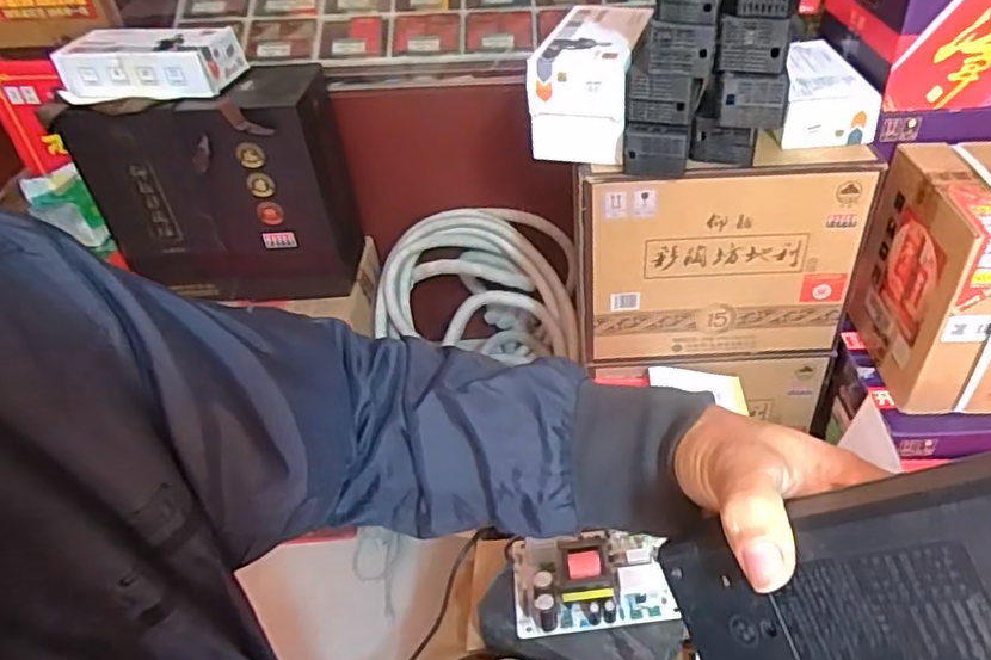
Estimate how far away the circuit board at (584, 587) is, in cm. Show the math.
Edge pixels: (514, 591), (664, 574)
Actual span ≈ 15.5 cm
Span in the image = √((664 - 514)² + (591 - 574)²) = 151 px
Focal length ≈ 700 px
Distance from the camera = focal length · actual span / span in the image = 700 · 15.5 / 151 = 71.9 cm
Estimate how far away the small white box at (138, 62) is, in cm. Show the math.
Edge pixels: (54, 68), (247, 60)
Actual span ≈ 29.3 cm
Span in the image = √((247 - 54)² + (68 - 60)²) = 193 px
Distance from the camera = focal length · actual span / span in the image = 700 · 29.3 / 193 = 106.3 cm
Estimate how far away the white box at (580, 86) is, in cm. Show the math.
Edge pixels: (595, 6), (564, 162)
Actual span ≈ 21.5 cm
Span in the image = √((595 - 564)² + (162 - 6)²) = 159 px
Distance from the camera = focal length · actual span / span in the image = 700 · 21.5 / 159 = 94.7 cm
